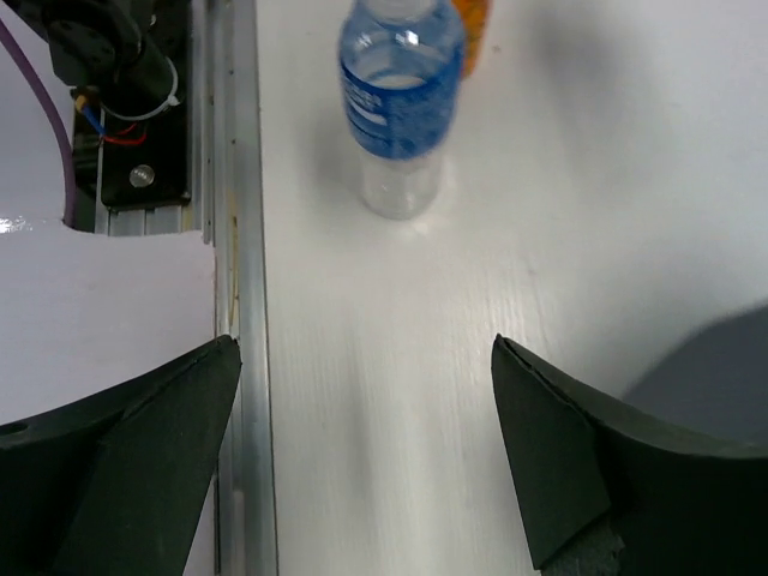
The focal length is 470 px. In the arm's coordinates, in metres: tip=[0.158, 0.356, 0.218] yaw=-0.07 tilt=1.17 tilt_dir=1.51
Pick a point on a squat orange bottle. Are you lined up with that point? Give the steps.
Squat orange bottle: pixel (473, 24)
Going straight down, the gripper lands at: (379, 394)
Gap right in the image ≈ 0.066 m
Gap up in the image ≈ 0.257 m
Image right, in the arm's axes = (cos(yaw), sin(yaw)) = (cos(-0.07), sin(-0.07)) = (0.998, -0.070)
Image up, in the arm's axes = (-sin(yaw), cos(yaw)) = (0.070, 0.998)
Move = gap right × image right + gap up × image up = 0.066 × (0.998, -0.070) + 0.257 × (0.070, 0.998) = (0.084, 0.252) m
Target = tip + move = (0.158, 0.356) + (0.084, 0.252) = (0.242, 0.608) m
Distance to move = √(0.084² + 0.252²) = 0.266 m
Lined up (within 0.02 m)? 0.266 ≥ 0.02, so no
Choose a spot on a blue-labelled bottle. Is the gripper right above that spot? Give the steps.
Blue-labelled bottle: pixel (401, 47)
Going straight down, the gripper lands at: (379, 394)
Gap right in the image ≈ 0.012 m
Gap up in the image ≈ 0.143 m
Image right, in the arm's axes = (cos(yaw), sin(yaw)) = (cos(-0.07), sin(-0.07)) = (0.998, -0.070)
Image up, in the arm's axes = (-sin(yaw), cos(yaw)) = (0.070, 0.998)
Move = gap right × image right + gap up × image up = 0.012 × (0.998, -0.070) + 0.143 × (0.070, 0.998) = (0.022, 0.142) m
Target = tip + move = (0.158, 0.356) + (0.022, 0.142) = (0.180, 0.498) m
Distance to move = √(0.022² + 0.142²) = 0.144 m
Lined up (within 0.02 m)? 0.144 ≥ 0.02, so no
